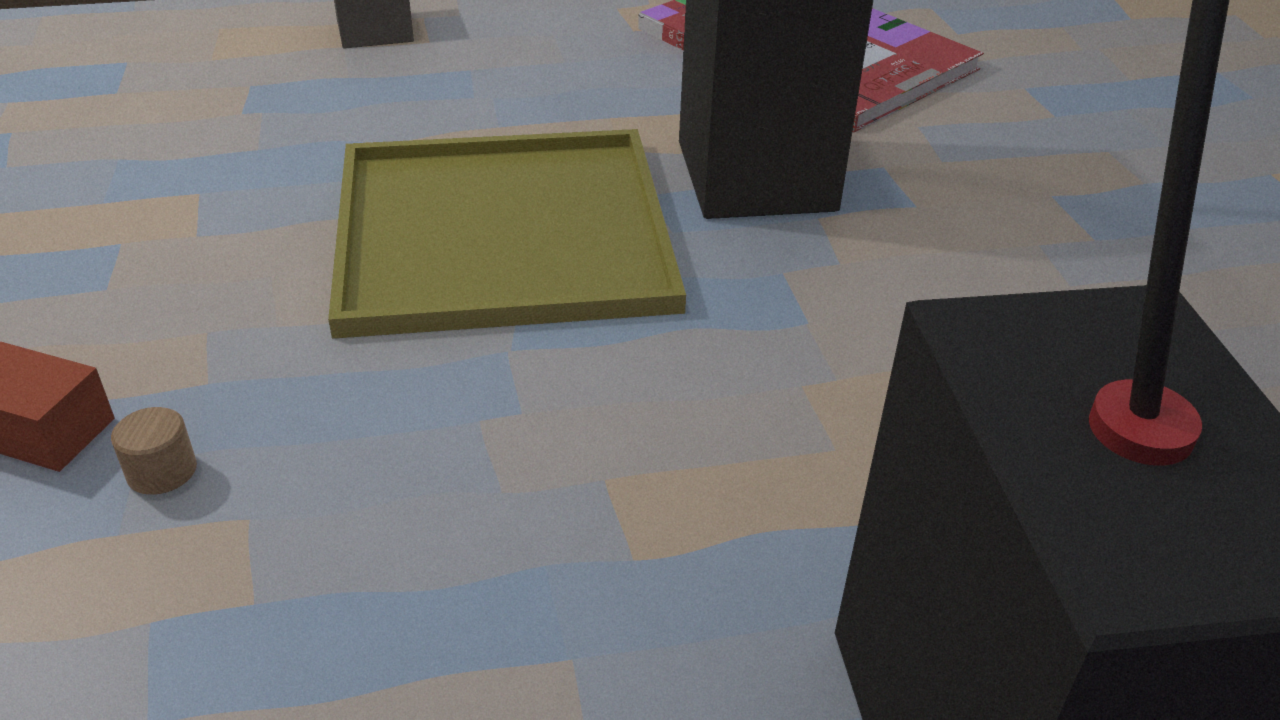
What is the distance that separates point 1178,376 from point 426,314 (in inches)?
12.20

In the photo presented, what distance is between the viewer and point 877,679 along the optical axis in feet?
1.092

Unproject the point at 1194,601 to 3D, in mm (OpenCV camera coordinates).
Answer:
(104, 45, 215)

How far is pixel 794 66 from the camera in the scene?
51.7cm

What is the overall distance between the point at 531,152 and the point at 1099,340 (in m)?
0.385

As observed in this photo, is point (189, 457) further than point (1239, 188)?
No

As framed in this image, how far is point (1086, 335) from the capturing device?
0.905 feet

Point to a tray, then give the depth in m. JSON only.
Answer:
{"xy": [499, 234], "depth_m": 0.546}

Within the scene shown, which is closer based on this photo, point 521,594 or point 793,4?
point 521,594

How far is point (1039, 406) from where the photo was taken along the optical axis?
25.6 cm

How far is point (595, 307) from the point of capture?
497 mm

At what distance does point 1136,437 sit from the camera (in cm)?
24.1

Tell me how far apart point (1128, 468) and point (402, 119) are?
1.590 feet

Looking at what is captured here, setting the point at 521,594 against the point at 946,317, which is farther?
the point at 521,594

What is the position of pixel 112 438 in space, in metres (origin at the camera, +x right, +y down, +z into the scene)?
(-0.188, 0.028, 0.408)

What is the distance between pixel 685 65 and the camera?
583 millimetres

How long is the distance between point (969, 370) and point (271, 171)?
432mm

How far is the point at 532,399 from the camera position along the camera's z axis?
1.514 feet
